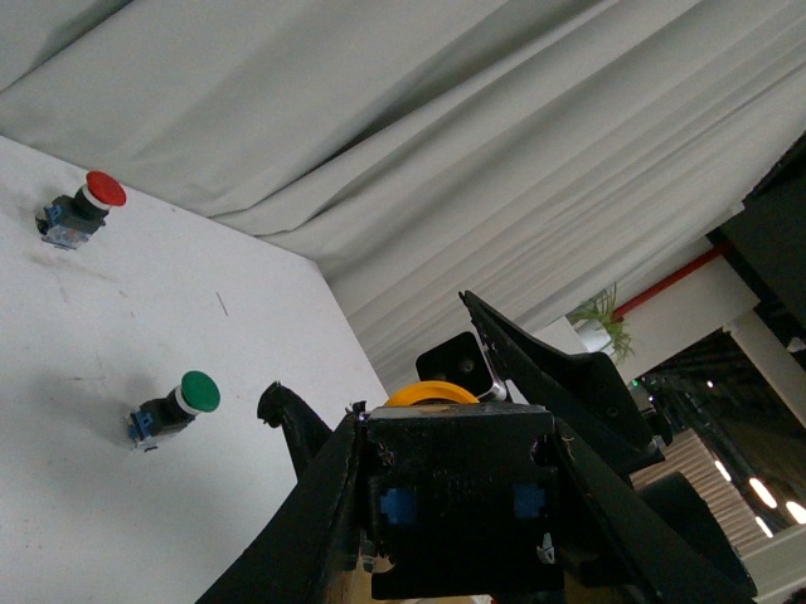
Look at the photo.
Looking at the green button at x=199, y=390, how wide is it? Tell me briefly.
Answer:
Looks like 3.6 centimetres.
